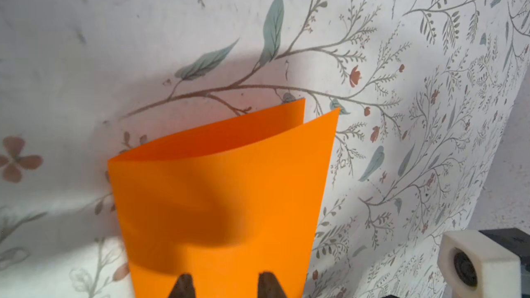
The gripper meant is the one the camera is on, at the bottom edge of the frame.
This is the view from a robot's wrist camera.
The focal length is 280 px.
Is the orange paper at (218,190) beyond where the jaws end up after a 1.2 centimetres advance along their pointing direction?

yep

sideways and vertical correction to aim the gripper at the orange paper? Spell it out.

zero centimetres left / two centimetres up

